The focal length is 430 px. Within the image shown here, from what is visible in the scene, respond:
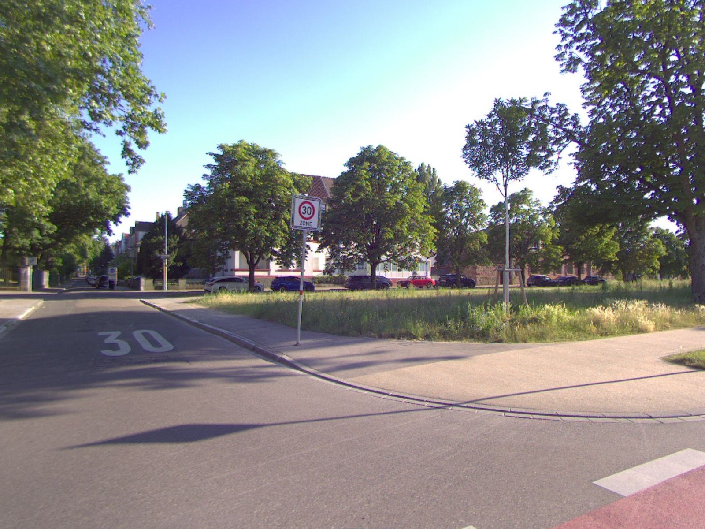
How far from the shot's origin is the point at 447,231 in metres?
41.0

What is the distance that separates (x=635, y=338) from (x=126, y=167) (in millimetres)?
14989

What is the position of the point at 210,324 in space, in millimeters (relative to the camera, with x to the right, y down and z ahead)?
(-3950, 1614, 12133)

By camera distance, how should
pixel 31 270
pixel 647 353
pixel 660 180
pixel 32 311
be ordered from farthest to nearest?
1. pixel 31 270
2. pixel 660 180
3. pixel 32 311
4. pixel 647 353

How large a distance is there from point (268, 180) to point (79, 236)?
35830 mm

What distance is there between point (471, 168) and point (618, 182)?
12349 mm

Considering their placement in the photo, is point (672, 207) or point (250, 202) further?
point (250, 202)

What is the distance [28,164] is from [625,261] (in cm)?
6374

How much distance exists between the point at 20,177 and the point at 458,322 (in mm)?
19124

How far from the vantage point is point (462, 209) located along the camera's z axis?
41.7 metres

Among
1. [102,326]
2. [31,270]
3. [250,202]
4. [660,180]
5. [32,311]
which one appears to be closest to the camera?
[102,326]

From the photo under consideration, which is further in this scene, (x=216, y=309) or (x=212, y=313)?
(x=216, y=309)

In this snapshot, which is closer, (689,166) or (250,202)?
(689,166)

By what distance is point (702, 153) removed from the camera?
677 inches

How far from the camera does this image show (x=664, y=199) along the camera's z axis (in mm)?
16832

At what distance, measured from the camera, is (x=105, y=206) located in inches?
1733

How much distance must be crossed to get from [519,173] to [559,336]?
14.0 ft

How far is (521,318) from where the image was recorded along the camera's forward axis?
1024cm

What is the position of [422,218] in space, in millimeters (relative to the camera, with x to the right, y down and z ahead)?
(6245, -3922, 38393)

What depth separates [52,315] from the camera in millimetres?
14730

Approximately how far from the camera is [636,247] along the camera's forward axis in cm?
5554

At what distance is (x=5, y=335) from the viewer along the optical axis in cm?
1041

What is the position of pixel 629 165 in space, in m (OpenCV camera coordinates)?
(11.11, -3.82, 17.24)
